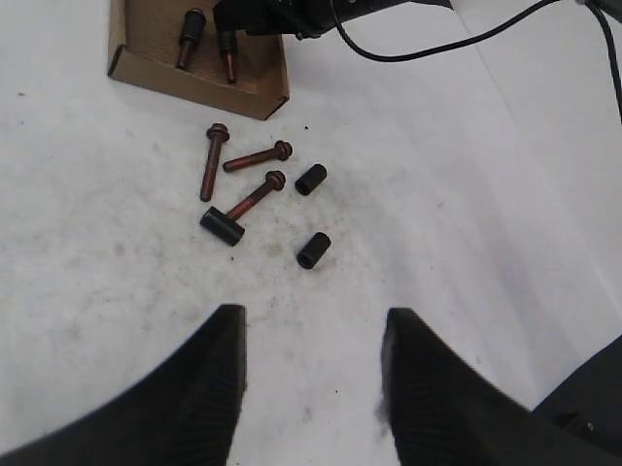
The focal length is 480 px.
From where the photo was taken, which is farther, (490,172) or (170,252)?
(490,172)

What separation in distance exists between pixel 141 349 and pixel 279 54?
29.8 centimetres

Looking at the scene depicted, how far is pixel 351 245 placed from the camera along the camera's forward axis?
18.65 inches

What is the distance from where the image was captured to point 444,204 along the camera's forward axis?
0.592m

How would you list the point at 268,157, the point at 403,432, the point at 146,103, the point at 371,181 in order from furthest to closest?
the point at 371,181 → the point at 268,157 → the point at 146,103 → the point at 403,432

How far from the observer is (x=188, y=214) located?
1.268ft

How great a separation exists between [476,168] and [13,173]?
0.554 m

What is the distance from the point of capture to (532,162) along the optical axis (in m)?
0.776

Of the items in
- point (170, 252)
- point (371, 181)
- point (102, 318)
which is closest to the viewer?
point (102, 318)

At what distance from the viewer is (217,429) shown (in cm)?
9.1

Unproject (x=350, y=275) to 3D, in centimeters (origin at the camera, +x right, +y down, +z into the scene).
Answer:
(3.7, 6.0, 45.7)

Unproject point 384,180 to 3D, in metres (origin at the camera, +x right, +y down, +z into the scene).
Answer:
(0.083, -0.036, 0.546)

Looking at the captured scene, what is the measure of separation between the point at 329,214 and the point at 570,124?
1.574ft

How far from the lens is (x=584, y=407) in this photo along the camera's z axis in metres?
0.578

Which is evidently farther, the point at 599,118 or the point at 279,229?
the point at 599,118

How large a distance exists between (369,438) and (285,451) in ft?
0.265

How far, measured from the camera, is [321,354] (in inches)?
15.81

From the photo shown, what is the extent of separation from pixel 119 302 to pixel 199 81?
0.194m

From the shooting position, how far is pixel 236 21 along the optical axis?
430 mm

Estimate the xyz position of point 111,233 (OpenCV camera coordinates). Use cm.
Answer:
(-14.3, 1.5, 34.5)

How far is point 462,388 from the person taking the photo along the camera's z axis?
8.1 cm

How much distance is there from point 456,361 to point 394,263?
411 mm

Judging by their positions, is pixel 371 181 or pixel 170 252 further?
pixel 371 181
